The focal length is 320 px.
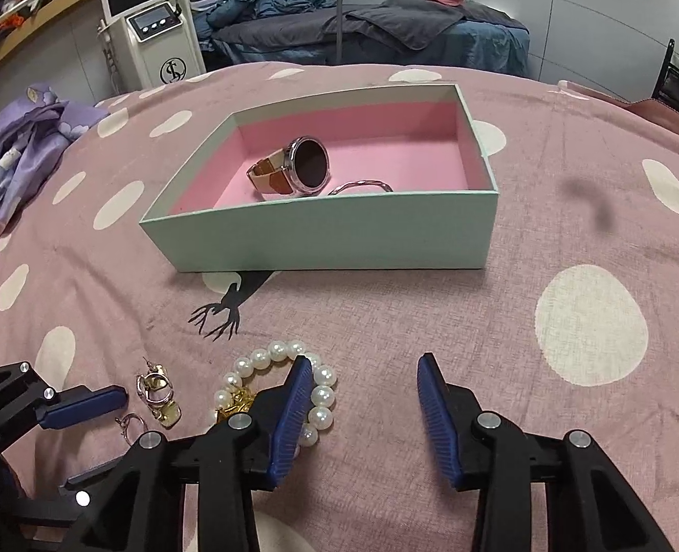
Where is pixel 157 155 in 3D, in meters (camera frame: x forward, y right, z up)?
(0.314, -0.222, 0.144)

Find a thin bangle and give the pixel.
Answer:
[362, 187]

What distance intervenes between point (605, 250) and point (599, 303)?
0.04 m

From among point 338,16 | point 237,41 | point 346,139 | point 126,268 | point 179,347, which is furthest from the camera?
point 237,41

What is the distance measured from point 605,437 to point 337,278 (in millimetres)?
153

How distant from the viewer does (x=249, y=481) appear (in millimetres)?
63

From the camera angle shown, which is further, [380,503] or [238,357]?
[238,357]

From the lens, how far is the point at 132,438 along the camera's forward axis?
0.402ft

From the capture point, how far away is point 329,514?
0.09m

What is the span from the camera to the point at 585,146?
194 millimetres

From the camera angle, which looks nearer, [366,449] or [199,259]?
[366,449]

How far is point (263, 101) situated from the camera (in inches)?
13.90

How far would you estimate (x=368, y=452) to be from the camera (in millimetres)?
106

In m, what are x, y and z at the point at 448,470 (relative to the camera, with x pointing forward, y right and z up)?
(0.066, 0.027, -0.051)

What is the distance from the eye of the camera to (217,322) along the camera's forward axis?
6.46 inches

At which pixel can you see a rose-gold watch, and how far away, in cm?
(296, 174), 20.1 cm

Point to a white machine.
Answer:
(152,34)

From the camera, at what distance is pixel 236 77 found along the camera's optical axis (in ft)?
1.45

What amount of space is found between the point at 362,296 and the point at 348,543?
113mm

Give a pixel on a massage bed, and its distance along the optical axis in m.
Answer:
(382, 28), 0.628 m

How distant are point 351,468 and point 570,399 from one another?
94 mm

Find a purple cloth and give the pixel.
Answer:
(14, 162)
